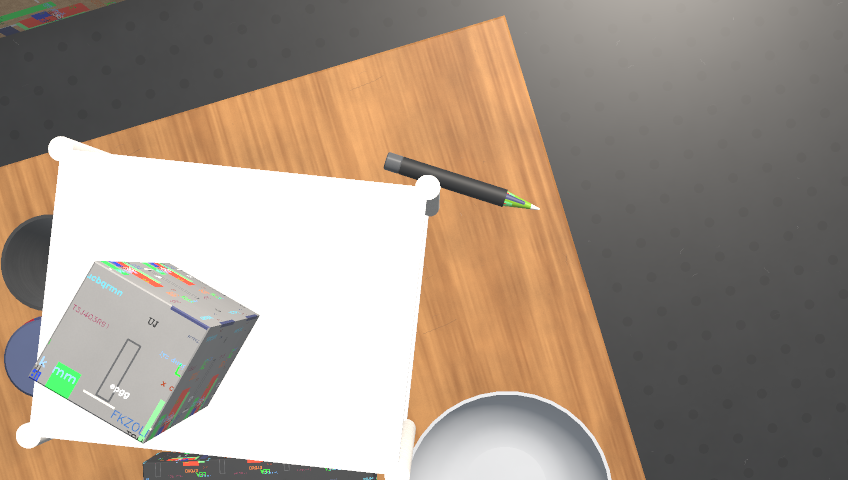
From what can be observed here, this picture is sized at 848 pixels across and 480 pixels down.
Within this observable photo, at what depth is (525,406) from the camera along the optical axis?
3.858 feet

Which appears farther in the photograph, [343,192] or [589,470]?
[589,470]

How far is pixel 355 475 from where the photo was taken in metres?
1.135

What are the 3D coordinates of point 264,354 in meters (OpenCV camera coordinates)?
(-0.111, 0.080, 0.929)

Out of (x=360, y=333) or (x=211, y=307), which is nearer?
(x=211, y=307)

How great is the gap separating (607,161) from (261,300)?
1.024 m

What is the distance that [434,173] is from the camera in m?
1.192

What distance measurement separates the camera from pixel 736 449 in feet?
6.107

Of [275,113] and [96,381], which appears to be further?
[275,113]

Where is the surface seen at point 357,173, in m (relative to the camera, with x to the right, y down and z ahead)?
(-0.060, -0.060, 1.209)

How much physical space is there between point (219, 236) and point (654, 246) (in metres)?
1.047

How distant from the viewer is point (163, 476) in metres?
1.136

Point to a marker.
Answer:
(455, 182)

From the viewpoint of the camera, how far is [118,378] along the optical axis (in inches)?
28.49

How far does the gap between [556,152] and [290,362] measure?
3.303ft

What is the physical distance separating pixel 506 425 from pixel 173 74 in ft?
2.959

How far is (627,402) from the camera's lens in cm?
186.4

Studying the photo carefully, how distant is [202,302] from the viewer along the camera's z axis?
2.671ft
